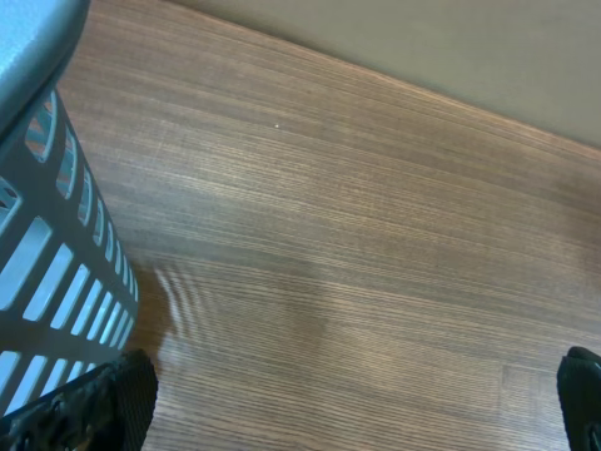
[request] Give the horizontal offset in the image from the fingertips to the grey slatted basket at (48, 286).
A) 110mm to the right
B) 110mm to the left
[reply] B
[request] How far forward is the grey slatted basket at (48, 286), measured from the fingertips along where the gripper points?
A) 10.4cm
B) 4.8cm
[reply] B
